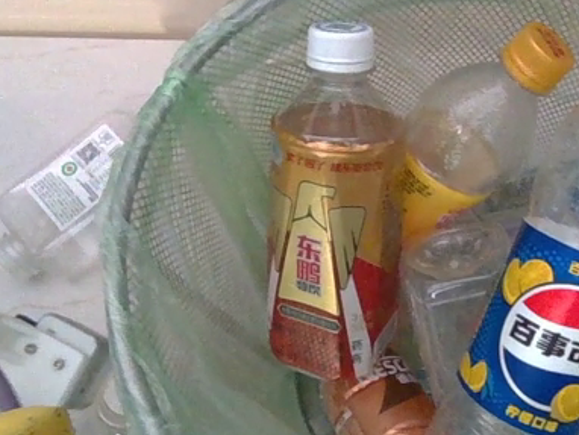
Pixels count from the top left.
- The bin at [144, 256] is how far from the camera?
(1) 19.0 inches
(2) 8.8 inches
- (2)
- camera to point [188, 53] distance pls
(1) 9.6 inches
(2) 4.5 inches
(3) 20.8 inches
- (1)
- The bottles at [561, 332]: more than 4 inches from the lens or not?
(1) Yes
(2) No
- (1)
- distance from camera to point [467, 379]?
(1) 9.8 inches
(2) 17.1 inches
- (1)
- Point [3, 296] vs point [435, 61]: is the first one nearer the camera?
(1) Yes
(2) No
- (2)
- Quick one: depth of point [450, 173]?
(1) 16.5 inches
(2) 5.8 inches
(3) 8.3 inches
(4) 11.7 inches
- (4)
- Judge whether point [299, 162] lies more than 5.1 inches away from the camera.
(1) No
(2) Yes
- (2)
